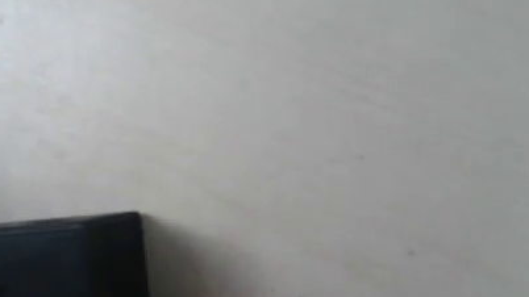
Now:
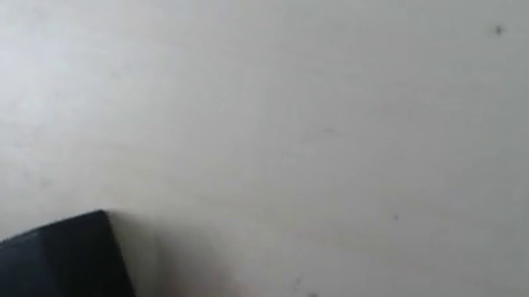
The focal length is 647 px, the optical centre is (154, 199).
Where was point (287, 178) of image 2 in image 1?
[313, 196]
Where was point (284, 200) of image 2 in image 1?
[306, 217]
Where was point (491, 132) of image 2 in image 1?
[528, 189]
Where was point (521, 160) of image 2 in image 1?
out of view
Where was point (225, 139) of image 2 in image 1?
[257, 146]
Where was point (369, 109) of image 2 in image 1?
[410, 144]
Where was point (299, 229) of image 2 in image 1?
[315, 248]
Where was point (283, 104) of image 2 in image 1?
[324, 122]
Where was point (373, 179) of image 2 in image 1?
[400, 213]
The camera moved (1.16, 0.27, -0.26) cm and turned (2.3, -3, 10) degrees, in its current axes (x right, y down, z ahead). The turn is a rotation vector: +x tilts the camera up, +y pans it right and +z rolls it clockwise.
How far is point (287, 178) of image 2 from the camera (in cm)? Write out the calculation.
Match in image 1: (313, 196)
Lens distortion: small
Without the rotation = (313, 196) rotated by (-2.3, 3, -10) degrees = (348, 191)
Parallax in x = 348 − 287 = 61 px
Pixels from centre = 348 − 154 = 194 px
Depth = (focal length × move right − pixels from centre × move ahead) ÷ parallax = (647 × 1.16 − 194 × (-0.26)) ÷ 61 = (750.52 − (-50.44)) ÷ 61 = 800.96 ÷ 61 = 13.1 cm
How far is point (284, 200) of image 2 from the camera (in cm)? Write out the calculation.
Match in image 1: (306, 217)
Lens distortion: small
Without the rotation = (306, 217) rotated by (-2.3, 3, -10) degrees = (345, 213)
Parallax in x = 345 − 284 = 61 px
Pixels from centre = 345 − 154 = 191 px
Depth = (focal length × move right − pixels from centre × move ahead) ÷ parallax = (647 × 1.16 − 191 × (-0.26)) ÷ 61 = (750.52 − (-49.66)) ÷ 61 = 800.18 ÷ 61 = 13.1 cm
